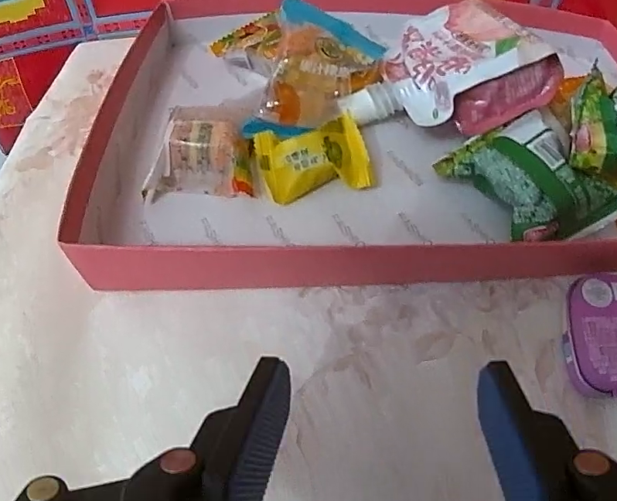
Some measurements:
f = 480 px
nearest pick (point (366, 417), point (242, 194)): point (366, 417)
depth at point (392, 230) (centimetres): 18
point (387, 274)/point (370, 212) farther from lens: point (370, 212)
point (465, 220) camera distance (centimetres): 19
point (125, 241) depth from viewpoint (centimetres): 19
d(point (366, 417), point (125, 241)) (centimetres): 12
